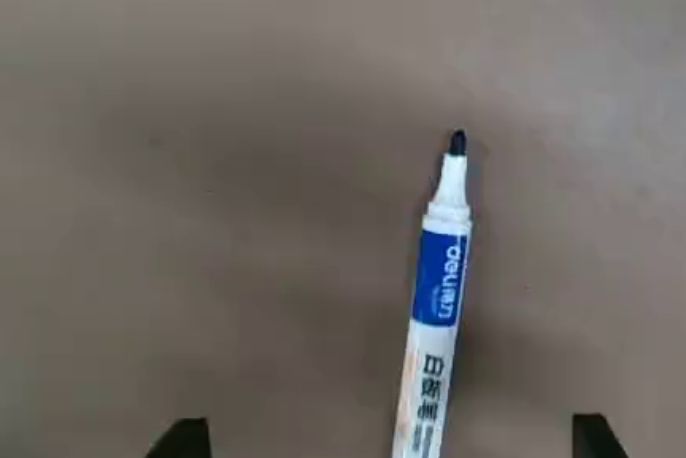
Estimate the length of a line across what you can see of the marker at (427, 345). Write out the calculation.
Real size ≈ 1.5 cm
Edges: (406, 342), (454, 349)
Size in the image = √((454 − 406)² + (349 − 342)²) = 49 px
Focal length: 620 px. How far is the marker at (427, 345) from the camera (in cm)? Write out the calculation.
Depth = focal length × real size / size in the image = 620 × 1.5 / 49 = 19.0 cm
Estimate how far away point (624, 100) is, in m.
0.183
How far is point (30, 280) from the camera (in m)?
0.203
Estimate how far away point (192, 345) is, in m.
0.202
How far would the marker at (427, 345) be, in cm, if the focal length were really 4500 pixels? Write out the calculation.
Depth = focal length × real size / size in the image = 4500 × 1.5 / 49 = 137.8 cm
